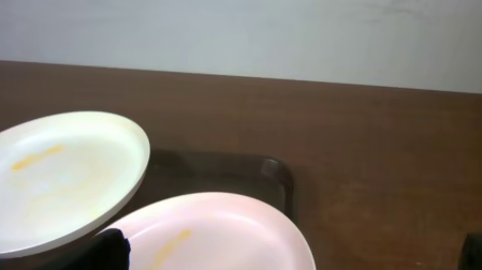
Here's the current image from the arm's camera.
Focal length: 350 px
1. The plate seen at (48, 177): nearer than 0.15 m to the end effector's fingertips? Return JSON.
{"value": false}
